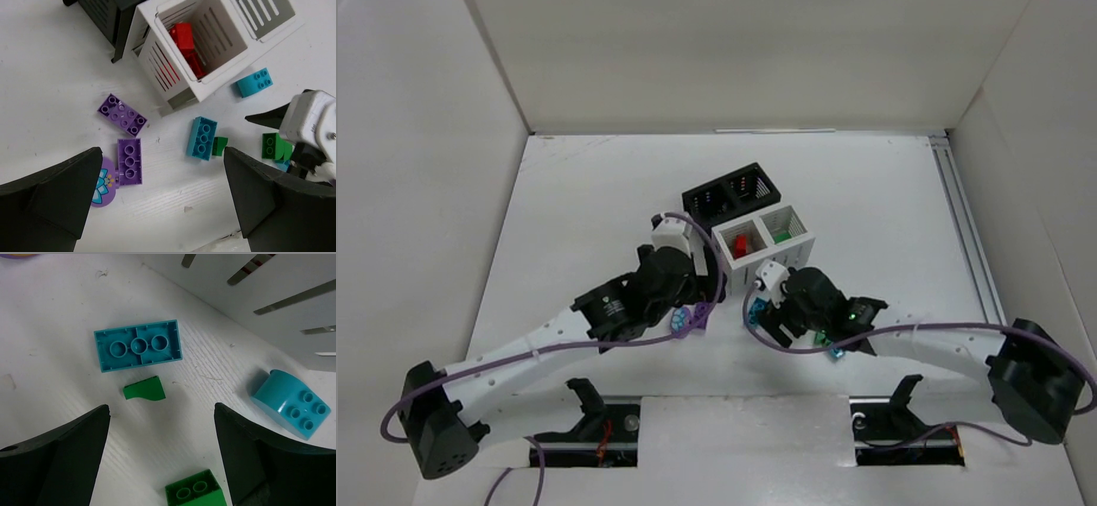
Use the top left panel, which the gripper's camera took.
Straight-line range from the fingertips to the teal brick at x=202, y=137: 0.19 m.
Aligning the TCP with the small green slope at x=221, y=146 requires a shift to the right.
